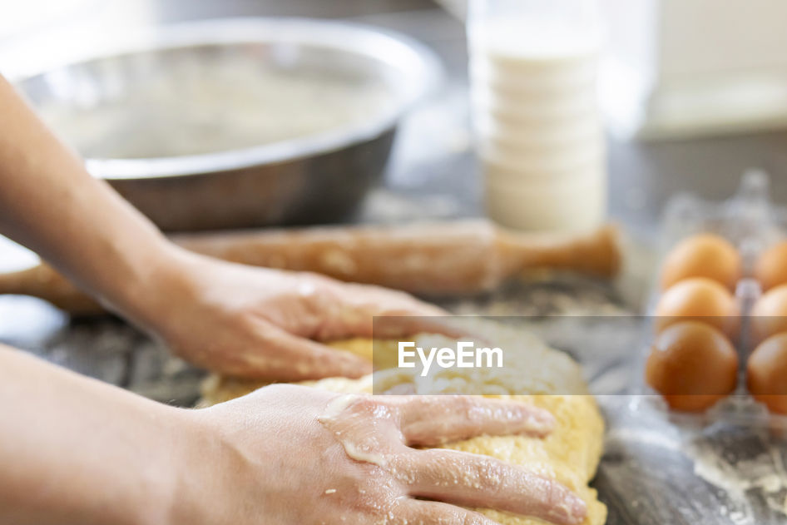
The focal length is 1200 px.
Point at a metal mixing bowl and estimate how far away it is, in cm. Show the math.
Position in the image: (236, 117)
Edges: (48, 121), (438, 79)
Apparent size = √((438 − 48)² + (121 − 79)²) = 392 px
Real size ≈ 26.0 cm
Distance from the camera = focal length × real size ÷ apparent size = 1200 × 26.0 ÷ 392 = 79.6 cm
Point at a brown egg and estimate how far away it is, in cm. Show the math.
Position in the image: (691, 365)
Edges: (647, 358), (735, 373)
Apparent size = √((735 − 647)² + (373 − 358)²) = 89 px
Real size ≈ 4.3 cm
Distance from the camera = focal length × real size ÷ apparent size = 1200 × 4.3 ÷ 89 = 58.0 cm
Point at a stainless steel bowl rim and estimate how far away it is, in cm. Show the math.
Position in the image: (258, 33)
Edges: (15, 78), (440, 71)
Apparent size = √((440 − 15)² + (78 − 71)²) = 425 px
Real size ≈ 28.6 cm
Distance from the camera = focal length × real size ÷ apparent size = 1200 × 28.6 ÷ 425 = 80.8 cm
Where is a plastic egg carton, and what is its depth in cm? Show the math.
Position in the image: (751, 241)
Edges: (744, 173), (761, 428)
Apparent size = √((761 − 744)² + (428 − 173)²) = 256 px
Real size ≈ 15.1 cm
Distance from the camera = focal length × real size ÷ apparent size = 1200 × 15.1 ÷ 256 = 70.8 cm
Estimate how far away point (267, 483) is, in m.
0.472
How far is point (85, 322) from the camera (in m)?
0.691
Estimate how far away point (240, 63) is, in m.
0.846
